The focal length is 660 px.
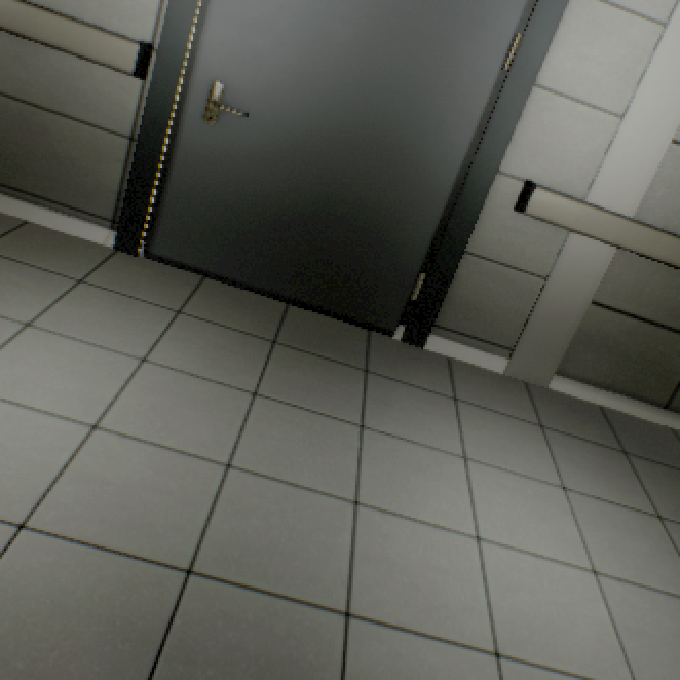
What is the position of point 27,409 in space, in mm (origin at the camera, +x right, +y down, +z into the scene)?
(-1103, 229, 2501)

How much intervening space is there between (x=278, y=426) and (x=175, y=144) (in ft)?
5.44

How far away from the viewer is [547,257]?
3.63m

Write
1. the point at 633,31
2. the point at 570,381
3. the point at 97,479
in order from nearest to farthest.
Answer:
the point at 97,479, the point at 633,31, the point at 570,381

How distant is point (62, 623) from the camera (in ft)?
6.16

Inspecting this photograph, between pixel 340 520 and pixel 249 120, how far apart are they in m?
2.08

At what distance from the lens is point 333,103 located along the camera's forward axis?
131 inches

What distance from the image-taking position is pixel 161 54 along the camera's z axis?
327cm

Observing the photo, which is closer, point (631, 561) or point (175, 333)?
point (631, 561)

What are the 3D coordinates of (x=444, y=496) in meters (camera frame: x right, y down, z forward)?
(0.45, 0.63, 2.80)

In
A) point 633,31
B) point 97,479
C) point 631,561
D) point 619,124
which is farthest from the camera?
point 619,124

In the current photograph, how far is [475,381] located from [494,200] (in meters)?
1.04

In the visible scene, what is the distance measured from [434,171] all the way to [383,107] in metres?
0.44

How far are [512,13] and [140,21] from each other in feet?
6.15

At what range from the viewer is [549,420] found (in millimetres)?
3650

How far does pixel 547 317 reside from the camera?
12.4ft

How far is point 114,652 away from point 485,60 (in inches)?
114

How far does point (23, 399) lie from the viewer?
254 cm

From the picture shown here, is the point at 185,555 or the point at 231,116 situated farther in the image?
the point at 231,116

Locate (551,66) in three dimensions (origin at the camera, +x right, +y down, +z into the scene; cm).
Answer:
(109, -141, 316)

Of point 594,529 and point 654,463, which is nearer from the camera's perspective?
point 594,529

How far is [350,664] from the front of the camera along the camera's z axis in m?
2.02

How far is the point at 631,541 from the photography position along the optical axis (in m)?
2.92
